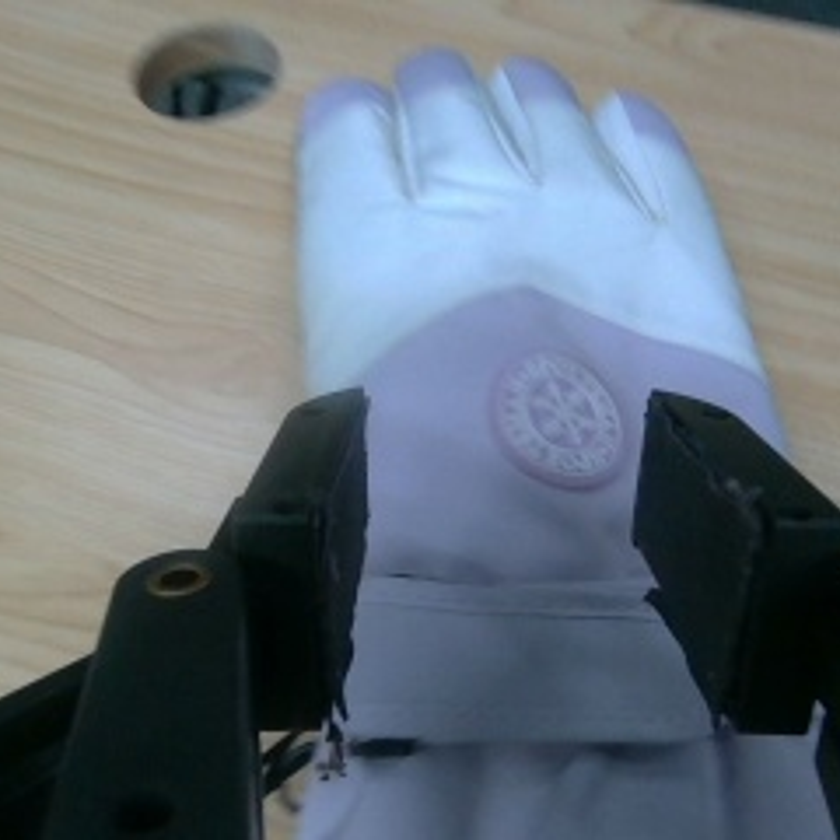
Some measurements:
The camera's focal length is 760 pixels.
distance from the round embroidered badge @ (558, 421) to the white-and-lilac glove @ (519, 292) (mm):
34
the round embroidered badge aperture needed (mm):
25
